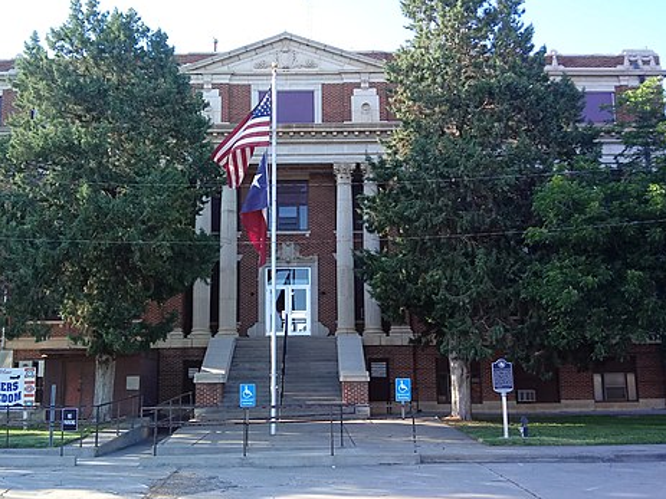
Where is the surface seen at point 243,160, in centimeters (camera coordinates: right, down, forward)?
(-257, -257, 2084)

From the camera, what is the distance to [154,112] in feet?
77.9

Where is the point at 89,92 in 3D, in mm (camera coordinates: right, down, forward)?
(-7844, -5060, 23130)

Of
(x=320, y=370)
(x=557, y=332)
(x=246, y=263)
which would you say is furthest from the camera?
(x=246, y=263)

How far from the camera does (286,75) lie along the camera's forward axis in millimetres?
32561

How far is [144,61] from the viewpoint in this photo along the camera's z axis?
2439cm

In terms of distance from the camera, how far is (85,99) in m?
23.4

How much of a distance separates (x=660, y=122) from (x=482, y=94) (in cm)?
556

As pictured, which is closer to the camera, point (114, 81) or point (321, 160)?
point (114, 81)

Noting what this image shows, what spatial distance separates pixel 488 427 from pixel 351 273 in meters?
10.8

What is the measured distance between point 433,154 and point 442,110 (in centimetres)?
248

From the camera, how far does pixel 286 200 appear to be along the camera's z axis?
109 feet

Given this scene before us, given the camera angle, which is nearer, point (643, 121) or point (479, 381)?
point (643, 121)

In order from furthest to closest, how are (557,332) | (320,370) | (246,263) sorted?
(246,263) → (320,370) → (557,332)

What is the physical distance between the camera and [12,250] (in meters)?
21.3

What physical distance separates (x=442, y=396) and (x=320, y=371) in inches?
281

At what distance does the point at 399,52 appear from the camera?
26355mm

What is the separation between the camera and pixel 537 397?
31.4 m

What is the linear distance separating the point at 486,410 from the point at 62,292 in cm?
1771

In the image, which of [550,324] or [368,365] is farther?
[368,365]

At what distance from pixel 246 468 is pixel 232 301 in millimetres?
15674

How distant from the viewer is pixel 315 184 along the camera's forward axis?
108 ft

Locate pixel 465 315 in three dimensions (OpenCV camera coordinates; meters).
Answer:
(4.09, 2.05, 22.66)
